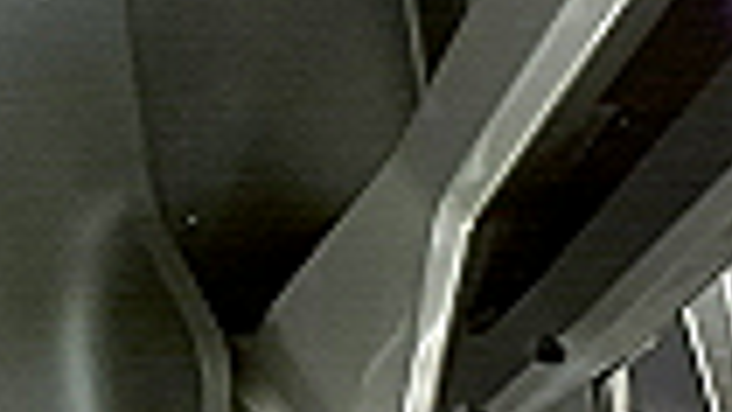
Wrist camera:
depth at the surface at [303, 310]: 202 mm
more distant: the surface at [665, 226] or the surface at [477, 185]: the surface at [477, 185]
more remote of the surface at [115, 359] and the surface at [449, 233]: the surface at [115, 359]
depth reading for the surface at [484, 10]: 155 mm
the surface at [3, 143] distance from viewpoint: 200 mm
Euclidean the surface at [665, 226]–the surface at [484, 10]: 65 mm
